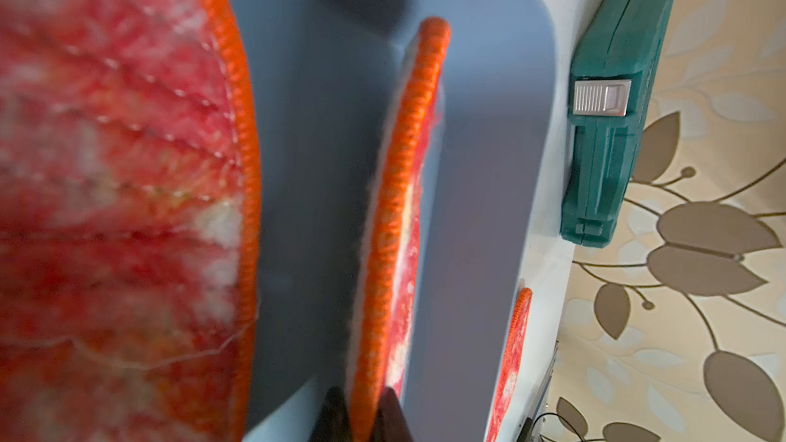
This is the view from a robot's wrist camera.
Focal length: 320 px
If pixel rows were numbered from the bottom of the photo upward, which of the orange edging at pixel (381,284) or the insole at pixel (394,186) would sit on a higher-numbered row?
the insole
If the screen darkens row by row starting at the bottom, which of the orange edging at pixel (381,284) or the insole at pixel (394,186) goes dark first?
the orange edging
